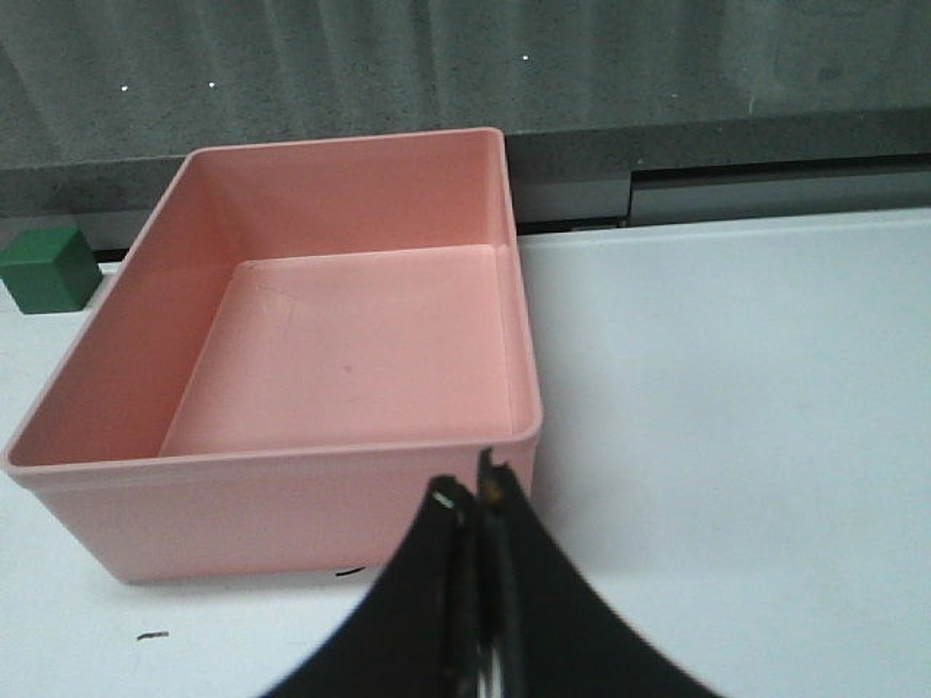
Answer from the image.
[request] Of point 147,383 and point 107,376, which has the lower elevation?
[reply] Point 147,383
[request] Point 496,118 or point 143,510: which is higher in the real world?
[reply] Point 496,118
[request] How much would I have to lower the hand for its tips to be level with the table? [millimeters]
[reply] 231 mm
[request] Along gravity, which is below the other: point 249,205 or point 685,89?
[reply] Point 249,205
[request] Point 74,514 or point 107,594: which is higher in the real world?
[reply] Point 74,514
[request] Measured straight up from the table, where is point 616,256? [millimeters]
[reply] 0 mm
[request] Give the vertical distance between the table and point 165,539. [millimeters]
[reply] 42 mm
